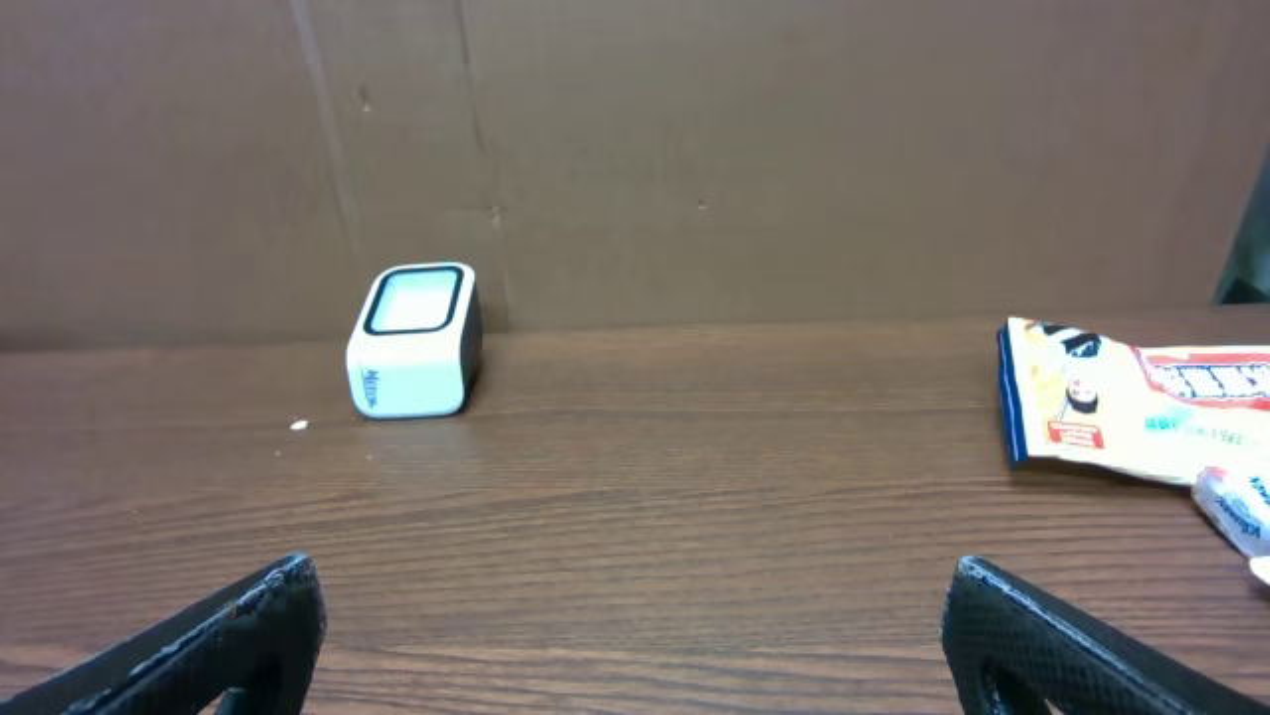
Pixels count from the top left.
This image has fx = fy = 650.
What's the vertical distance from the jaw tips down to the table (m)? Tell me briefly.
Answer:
The fingertips are 0.182 m off the table.
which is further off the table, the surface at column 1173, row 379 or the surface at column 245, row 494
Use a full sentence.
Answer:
Of the surface at column 1173, row 379 and the surface at column 245, row 494, the surface at column 1173, row 379 is higher.
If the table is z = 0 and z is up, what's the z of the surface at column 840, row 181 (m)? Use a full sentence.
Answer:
The surface at column 840, row 181 is 0.131 m above the table.
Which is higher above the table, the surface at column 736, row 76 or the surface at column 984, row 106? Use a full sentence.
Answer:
Of the surface at column 736, row 76 and the surface at column 984, row 106, the surface at column 736, row 76 is higher.
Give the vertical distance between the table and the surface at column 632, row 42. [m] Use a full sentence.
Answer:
Relative to the table, the height of the surface at column 632, row 42 is 0.256 m.
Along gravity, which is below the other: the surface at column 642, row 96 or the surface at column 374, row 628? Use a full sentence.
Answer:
The one that's lower is the surface at column 374, row 628.
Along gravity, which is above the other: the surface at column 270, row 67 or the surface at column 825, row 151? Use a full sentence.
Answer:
The one that's higher is the surface at column 270, row 67.
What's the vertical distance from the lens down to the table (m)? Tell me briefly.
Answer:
The lens's height over the table is 0.254 m.
